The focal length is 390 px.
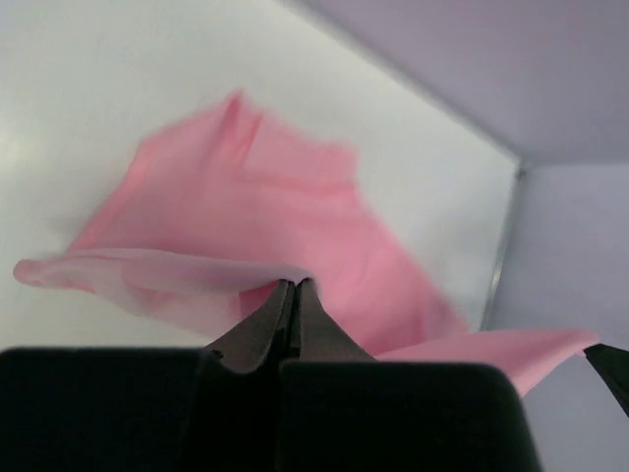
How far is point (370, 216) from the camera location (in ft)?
1.744

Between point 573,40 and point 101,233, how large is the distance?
0.475 metres

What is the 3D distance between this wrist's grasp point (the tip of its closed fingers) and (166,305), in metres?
0.258

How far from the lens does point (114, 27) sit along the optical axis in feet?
1.076

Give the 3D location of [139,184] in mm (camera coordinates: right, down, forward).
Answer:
(-158, -49, 347)

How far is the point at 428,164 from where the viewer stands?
1.962 ft

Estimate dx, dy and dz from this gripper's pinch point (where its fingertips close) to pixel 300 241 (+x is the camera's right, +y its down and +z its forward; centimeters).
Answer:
(-0.9, -1.4, 30.7)

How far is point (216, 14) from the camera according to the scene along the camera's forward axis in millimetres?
379

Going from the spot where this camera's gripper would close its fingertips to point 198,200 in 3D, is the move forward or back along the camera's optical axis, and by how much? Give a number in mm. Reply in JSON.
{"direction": "forward", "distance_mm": 228}

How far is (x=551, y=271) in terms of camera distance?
28.26 inches

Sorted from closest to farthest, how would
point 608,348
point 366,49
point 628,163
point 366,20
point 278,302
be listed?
1. point 278,302
2. point 608,348
3. point 366,20
4. point 366,49
5. point 628,163

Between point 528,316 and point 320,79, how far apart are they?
1.958 feet

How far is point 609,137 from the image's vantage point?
1.831 feet

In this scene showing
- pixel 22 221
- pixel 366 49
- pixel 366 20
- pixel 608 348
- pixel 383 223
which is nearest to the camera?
pixel 22 221

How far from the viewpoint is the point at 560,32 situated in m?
0.362

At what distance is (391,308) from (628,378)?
11.23 inches

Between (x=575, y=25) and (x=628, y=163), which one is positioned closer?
(x=575, y=25)

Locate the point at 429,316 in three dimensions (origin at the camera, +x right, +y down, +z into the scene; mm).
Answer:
(188, 125, 616)

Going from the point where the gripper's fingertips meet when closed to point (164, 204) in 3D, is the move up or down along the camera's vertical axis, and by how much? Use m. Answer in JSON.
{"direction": "up", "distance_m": 0.050}

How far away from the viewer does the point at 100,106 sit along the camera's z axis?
0.328 m

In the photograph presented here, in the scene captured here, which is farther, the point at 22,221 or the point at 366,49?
the point at 366,49

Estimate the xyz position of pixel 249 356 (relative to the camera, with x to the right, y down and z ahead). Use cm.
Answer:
(-1.2, 2.3, 7.4)

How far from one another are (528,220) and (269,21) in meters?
0.629

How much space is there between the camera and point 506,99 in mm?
520

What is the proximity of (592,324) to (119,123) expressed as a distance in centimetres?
76.5

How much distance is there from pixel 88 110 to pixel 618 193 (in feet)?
2.605
